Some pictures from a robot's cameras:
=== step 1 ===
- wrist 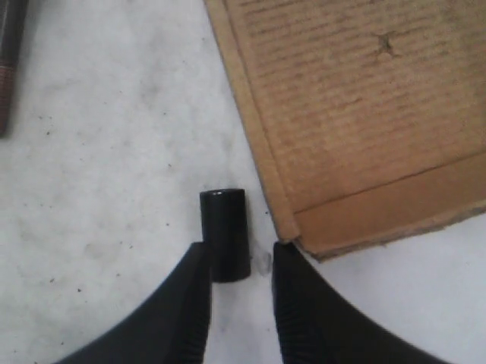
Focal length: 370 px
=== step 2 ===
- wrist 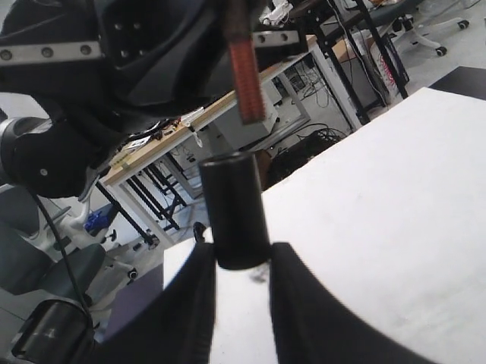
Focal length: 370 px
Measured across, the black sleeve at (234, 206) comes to 17 millimeters.
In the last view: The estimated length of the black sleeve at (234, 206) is 35 millimeters.
